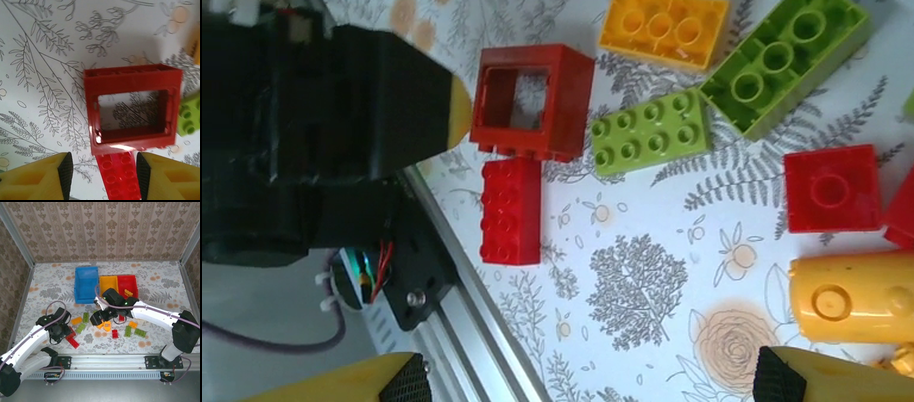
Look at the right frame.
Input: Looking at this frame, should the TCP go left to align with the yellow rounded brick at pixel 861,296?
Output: Nope.
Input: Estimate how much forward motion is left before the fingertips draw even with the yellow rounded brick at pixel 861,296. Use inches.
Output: 2.4
